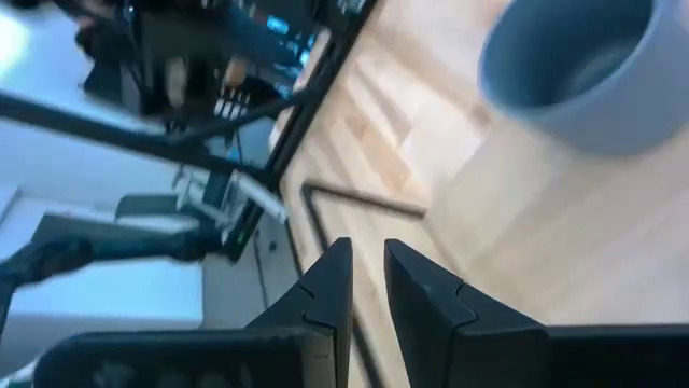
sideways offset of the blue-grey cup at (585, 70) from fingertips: Right 6.0 inches.
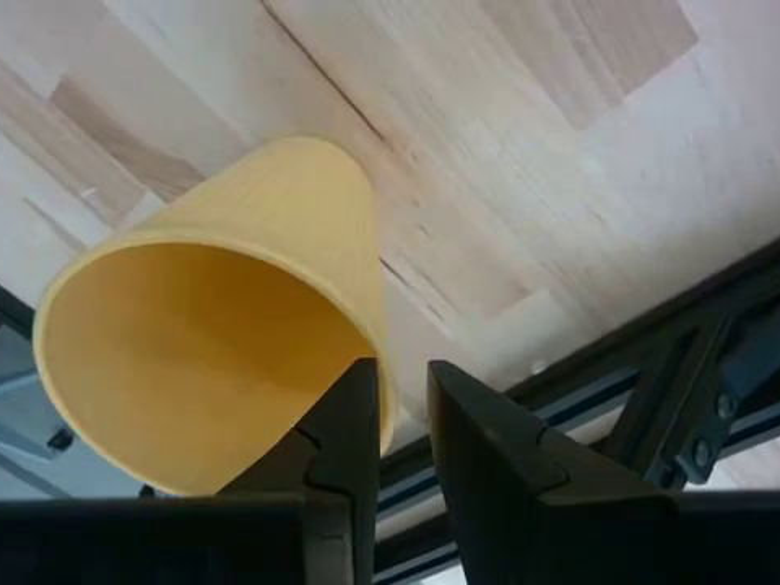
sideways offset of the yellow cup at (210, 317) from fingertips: Left 2.4 inches.
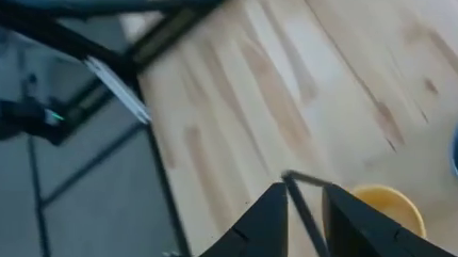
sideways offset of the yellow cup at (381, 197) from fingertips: Right 3.3 inches.
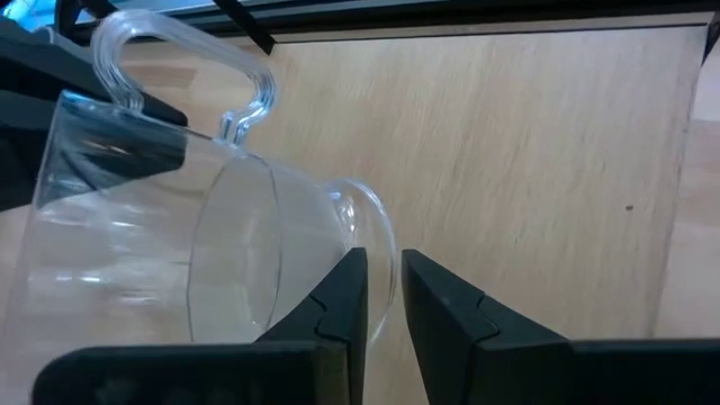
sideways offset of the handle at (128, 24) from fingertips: Left 2.8 inches.
